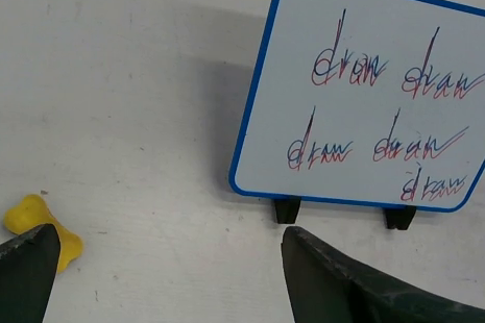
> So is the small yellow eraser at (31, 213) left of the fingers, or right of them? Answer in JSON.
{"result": "left"}
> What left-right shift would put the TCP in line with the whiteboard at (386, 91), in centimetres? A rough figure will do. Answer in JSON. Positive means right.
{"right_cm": 20}
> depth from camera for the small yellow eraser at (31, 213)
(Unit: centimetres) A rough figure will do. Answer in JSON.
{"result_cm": 36}
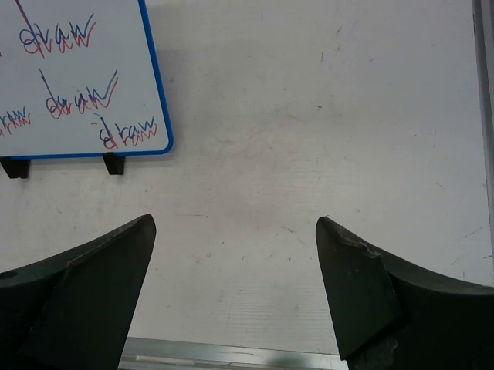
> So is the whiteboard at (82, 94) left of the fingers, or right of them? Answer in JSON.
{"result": "left"}
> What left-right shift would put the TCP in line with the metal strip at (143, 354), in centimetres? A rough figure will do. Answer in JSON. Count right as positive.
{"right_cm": -12}
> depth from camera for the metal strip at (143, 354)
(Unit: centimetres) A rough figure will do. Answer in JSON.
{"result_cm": 38}
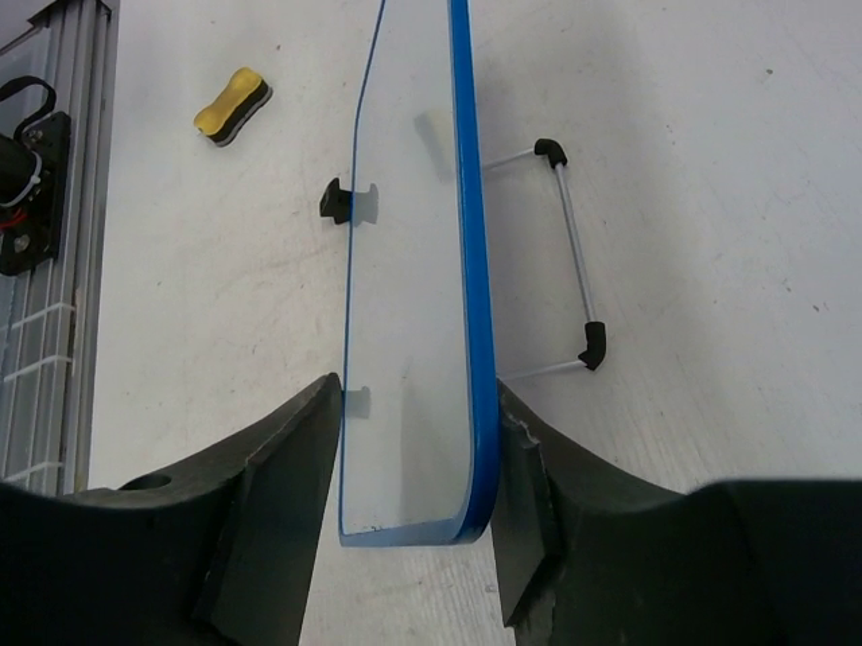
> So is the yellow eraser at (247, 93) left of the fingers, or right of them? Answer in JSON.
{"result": "left"}
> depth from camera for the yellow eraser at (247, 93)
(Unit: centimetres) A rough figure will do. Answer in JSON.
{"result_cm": 46}
